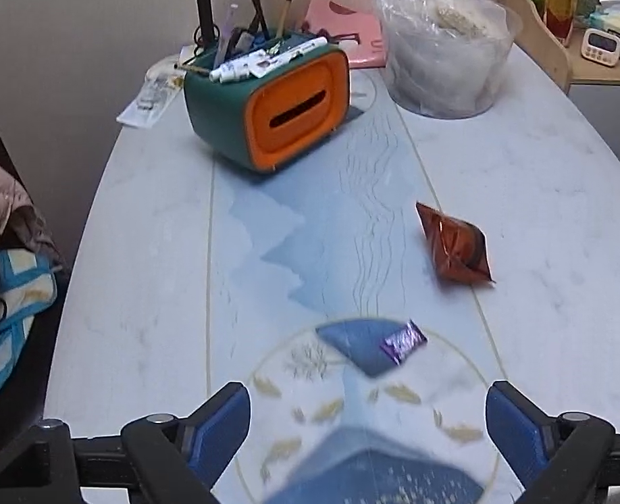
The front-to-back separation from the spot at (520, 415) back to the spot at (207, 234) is 20.5 in.
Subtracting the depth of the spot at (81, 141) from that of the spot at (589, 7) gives -13.3 in.
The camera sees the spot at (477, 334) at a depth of 19.7 in.
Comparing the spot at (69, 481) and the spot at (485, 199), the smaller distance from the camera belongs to the spot at (69, 481).
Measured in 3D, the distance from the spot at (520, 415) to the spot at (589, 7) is 41.7 in.
